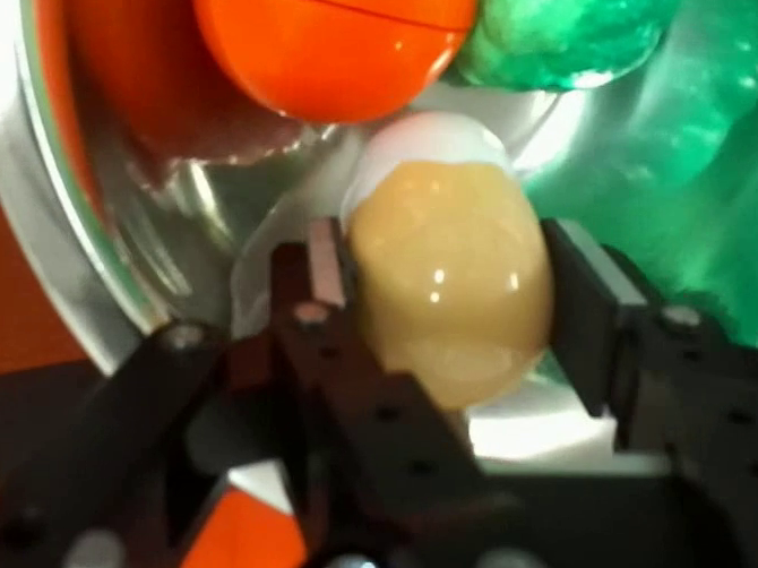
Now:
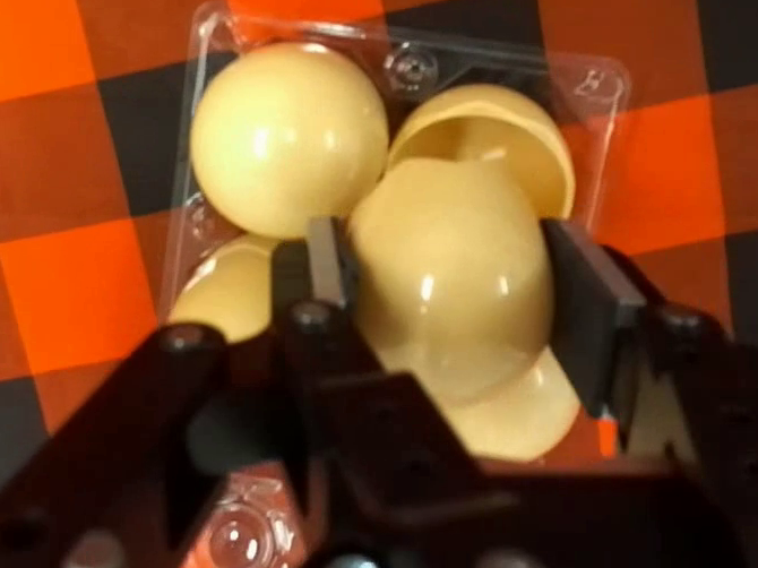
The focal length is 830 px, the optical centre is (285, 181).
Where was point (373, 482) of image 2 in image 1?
on the gripper
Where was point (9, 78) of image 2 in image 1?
out of view
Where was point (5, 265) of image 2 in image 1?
out of view
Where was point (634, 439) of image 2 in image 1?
on the gripper
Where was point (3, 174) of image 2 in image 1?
out of view
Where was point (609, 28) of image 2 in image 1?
out of view
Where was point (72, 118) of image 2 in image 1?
out of view
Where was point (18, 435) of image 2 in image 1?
out of view
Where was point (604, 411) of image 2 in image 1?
on the gripper
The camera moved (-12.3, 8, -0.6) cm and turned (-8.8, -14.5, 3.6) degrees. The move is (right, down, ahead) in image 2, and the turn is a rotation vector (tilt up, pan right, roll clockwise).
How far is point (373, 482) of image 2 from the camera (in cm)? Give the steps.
Same point in image 1: it moves with the camera, so can't triangulate
Depth by eye ≈ 8.7 cm
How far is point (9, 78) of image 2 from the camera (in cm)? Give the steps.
Same point in image 1: out of view, so can't triangulate
Depth by eye ≈ 23.0 cm
